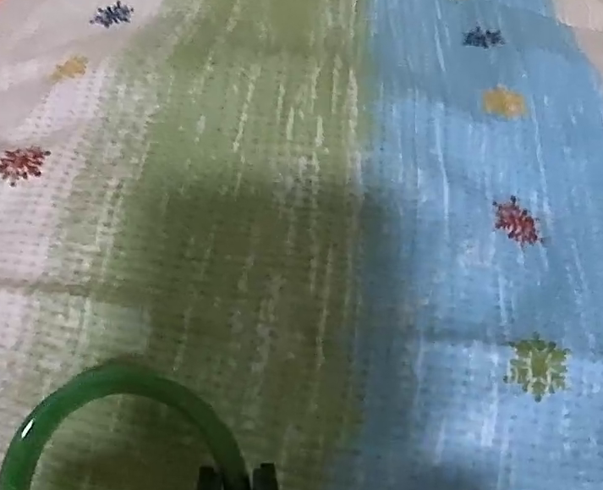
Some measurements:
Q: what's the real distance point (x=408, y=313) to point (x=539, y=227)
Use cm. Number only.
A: 7
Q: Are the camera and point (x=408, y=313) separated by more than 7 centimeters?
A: Yep
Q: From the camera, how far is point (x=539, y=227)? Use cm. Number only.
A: 18
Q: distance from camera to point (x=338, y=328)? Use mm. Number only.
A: 155
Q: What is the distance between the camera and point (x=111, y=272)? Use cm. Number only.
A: 16
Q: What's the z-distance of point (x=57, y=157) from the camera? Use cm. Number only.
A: 19
